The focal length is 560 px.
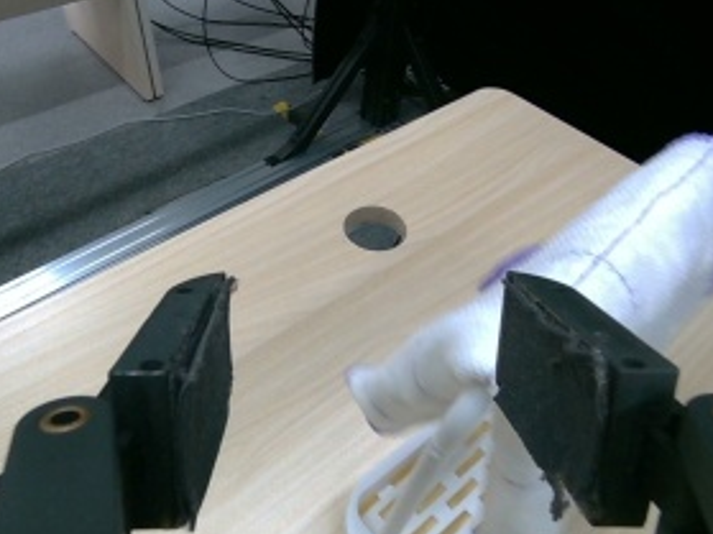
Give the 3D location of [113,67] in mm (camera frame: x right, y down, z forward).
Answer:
(-751, -617, 1672)

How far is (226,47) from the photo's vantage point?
1.834m

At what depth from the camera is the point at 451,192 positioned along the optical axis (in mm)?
473

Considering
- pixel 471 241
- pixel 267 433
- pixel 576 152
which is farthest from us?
pixel 576 152

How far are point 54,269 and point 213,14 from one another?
123.1 centimetres

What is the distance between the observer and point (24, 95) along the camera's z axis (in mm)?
1569

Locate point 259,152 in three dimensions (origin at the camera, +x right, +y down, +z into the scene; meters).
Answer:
(-0.264, -0.311, 1.491)

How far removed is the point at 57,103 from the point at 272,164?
2.265 feet

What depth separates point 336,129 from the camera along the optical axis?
156.8cm

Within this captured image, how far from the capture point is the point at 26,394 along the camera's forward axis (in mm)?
318

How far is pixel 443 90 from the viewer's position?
4.620ft

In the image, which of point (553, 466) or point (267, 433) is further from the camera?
point (267, 433)

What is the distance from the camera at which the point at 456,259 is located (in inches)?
16.68

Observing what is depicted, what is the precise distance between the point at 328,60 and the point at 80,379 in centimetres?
128.5

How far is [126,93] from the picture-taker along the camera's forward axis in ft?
5.314

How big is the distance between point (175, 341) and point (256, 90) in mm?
1722

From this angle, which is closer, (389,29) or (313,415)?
(313,415)

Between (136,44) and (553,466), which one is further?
(136,44)

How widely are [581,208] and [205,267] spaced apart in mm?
309

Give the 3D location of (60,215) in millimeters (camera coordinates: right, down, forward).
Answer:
(-701, -121, 1268)

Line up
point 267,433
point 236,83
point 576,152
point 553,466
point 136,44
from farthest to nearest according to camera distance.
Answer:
1. point 236,83
2. point 136,44
3. point 576,152
4. point 267,433
5. point 553,466

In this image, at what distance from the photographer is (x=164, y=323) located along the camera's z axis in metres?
0.077

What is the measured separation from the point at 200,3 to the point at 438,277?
1926 mm
